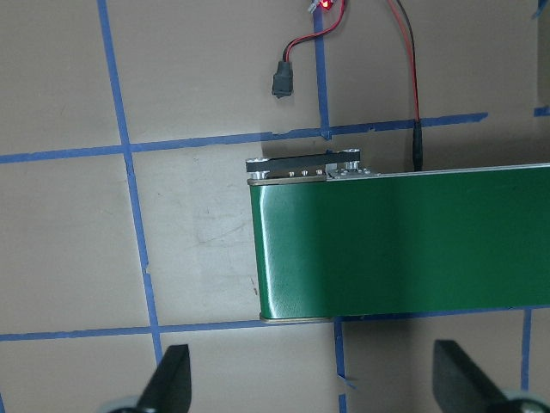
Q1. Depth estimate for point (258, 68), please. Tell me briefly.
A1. Point (258, 68) is at a depth of 45.4 cm.

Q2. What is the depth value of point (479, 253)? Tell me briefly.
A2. Point (479, 253) sits 41.4 cm from the camera.

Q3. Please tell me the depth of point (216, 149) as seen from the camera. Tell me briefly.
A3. Point (216, 149) sits 47.5 cm from the camera.

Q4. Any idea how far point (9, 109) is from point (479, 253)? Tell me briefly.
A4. distance from point (9, 109) to point (479, 253) is roughly 55.7 cm

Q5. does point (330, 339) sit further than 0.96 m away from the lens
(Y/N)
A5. N

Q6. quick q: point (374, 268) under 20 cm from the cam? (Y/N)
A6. N

